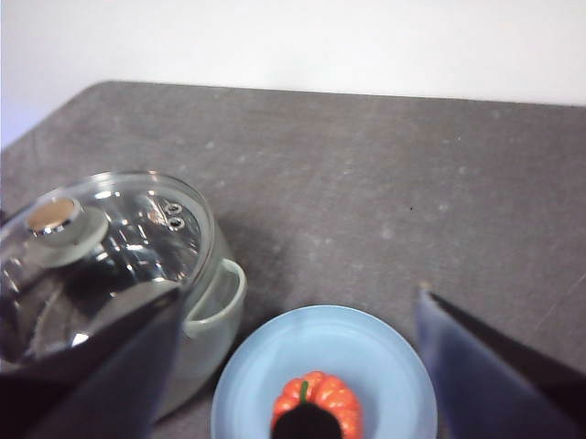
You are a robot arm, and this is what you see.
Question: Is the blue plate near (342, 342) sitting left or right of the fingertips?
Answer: Right for the blue plate near (342, 342).

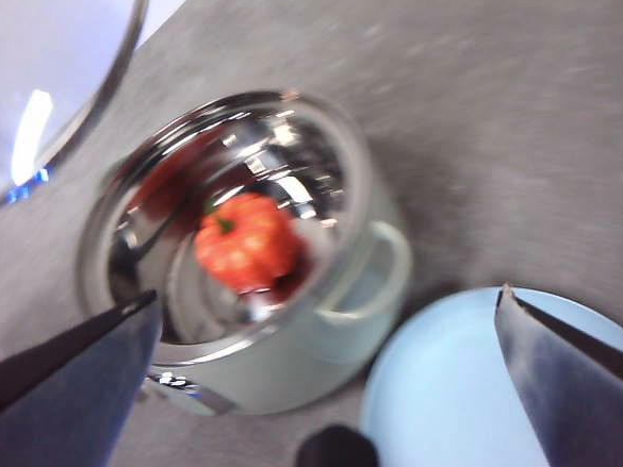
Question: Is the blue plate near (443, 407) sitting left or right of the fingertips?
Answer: Right for the blue plate near (443, 407).

